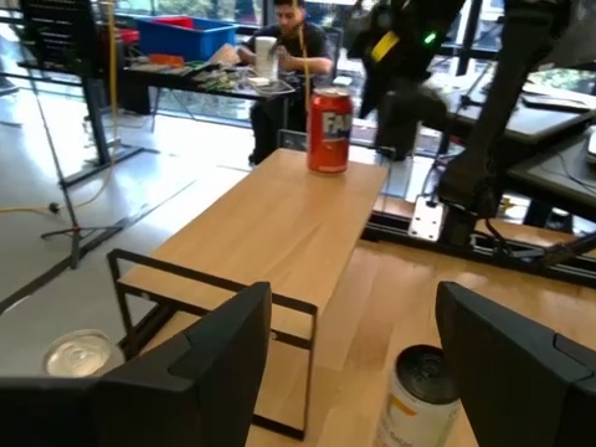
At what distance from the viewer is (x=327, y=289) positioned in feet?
1.28

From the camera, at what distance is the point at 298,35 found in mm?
2482

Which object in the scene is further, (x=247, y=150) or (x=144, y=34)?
(x=247, y=150)

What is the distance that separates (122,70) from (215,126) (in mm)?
1668

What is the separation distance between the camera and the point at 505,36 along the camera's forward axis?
54.4 cm

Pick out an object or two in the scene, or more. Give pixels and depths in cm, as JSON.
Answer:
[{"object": "shelf", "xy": [286, 236], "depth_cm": 46.6}]

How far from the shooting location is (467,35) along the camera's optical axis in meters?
2.83

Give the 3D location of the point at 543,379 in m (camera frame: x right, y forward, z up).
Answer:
(0.039, 0.061, -0.025)

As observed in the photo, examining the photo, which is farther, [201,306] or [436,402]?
[201,306]

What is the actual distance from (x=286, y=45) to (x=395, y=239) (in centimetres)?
214.1

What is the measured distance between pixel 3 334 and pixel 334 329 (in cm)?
162.4

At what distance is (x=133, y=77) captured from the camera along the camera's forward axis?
7.164ft

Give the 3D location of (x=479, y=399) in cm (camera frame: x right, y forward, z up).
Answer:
(3.8, 8.1, -3.6)

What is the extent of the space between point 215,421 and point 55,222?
2.62 metres

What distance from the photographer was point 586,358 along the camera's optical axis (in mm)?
62

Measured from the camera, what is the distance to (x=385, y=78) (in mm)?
466

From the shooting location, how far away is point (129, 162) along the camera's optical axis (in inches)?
120.90

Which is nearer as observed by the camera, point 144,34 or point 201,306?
point 201,306
